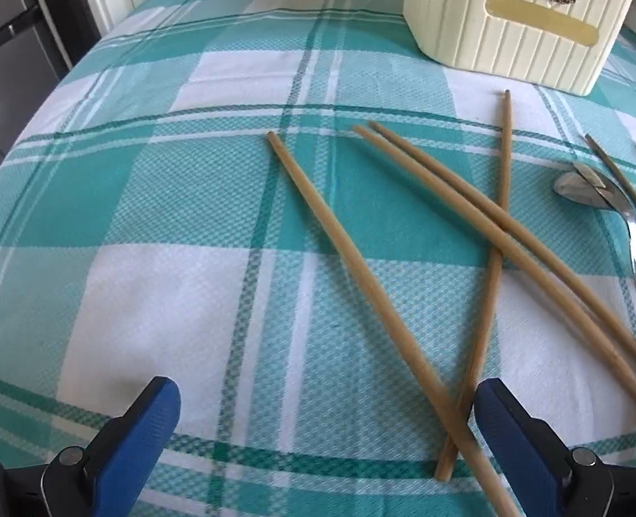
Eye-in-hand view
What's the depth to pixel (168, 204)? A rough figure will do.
6 in
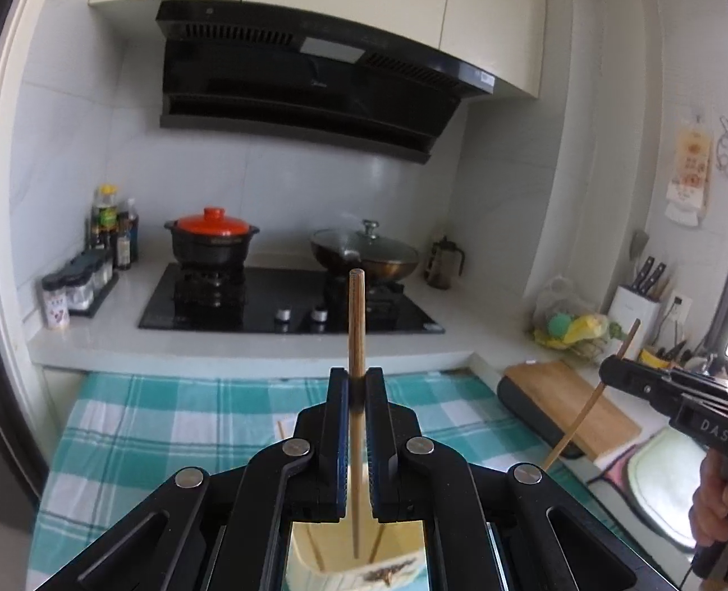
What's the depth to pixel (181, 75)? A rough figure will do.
27 in
